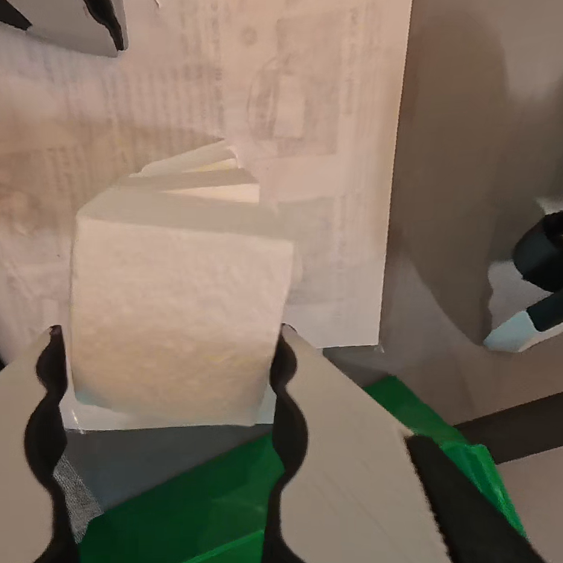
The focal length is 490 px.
Question: Depth ordering question: point 551,148 in front of point 251,62 relative to the camera? Reply YES or NO.
Answer: NO.

Question: Depth ordering question: point 303,163 in front of point 337,471 relative to the camera? Reply YES or NO.
Answer: NO.

Question: how far away is point 265,140 from the camera in this shot
[centimeters] Round it.
Answer: 29 centimetres.

Question: Is the gap between the camera and point 142,163 smaller than 40 centimetres? Reply YES or NO.
Answer: YES.

